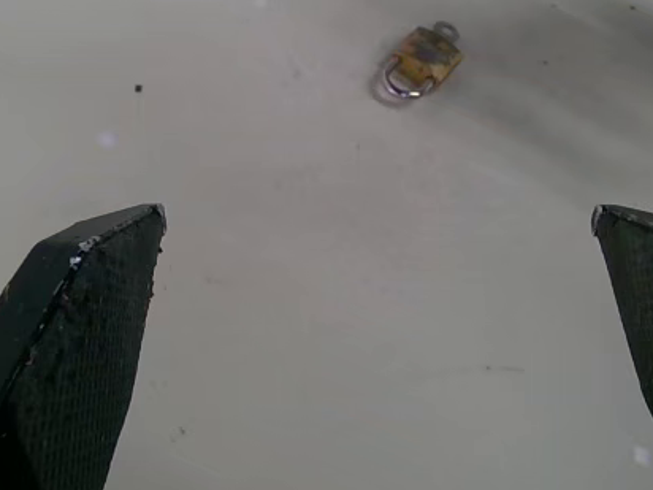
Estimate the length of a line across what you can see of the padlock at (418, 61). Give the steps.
Physical size ≈ 2.5 cm
Endpoints: (399, 42), (441, 85)
Apparent size = √((441 − 399)² + (85 − 42)²) = 60 px
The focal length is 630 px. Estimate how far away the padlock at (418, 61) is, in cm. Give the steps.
Distance = focal length × physical size / apparent size = 630 × 2.5 / 60 = 26.2 cm
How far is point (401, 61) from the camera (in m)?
0.243
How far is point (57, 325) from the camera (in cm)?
6.4
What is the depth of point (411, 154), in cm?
21.6
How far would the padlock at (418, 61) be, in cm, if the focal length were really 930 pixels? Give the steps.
Distance = focal length × physical size / apparent size = 930 × 2.5 / 60 = 38.8 cm
